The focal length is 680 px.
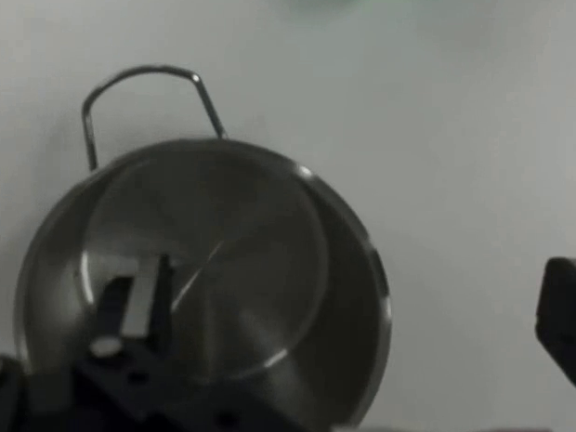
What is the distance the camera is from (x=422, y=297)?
245 mm

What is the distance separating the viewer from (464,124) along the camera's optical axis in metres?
0.237

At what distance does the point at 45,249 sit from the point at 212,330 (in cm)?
6.1

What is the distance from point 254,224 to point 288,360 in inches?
1.85

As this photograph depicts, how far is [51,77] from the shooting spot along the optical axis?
22.2 centimetres

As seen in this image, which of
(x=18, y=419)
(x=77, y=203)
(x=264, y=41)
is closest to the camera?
(x=18, y=419)

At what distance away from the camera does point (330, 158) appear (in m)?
0.235

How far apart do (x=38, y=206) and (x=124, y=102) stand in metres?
0.047

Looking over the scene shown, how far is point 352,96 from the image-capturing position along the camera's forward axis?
23.2 cm

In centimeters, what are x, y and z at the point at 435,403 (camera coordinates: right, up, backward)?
(5.2, -6.7, -25.1)

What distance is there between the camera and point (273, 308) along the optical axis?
0.226 metres

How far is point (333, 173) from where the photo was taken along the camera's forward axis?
0.773 ft

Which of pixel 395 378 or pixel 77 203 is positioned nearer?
pixel 77 203

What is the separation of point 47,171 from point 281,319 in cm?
9.4

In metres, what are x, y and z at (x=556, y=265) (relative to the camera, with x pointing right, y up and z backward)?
(0.061, -0.011, -0.162)

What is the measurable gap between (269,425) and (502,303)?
0.570 feet

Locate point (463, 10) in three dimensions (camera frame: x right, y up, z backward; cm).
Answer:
(5.8, 6.8, -23.1)

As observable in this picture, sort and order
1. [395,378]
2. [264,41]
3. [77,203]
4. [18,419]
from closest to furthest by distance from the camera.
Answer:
1. [18,419]
2. [77,203]
3. [264,41]
4. [395,378]

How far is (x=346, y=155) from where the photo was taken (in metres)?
0.235

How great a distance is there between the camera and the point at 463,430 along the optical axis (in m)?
0.254

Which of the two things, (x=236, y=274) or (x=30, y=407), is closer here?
(x=30, y=407)

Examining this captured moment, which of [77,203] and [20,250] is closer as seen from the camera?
[77,203]

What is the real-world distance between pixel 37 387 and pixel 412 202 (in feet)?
0.518
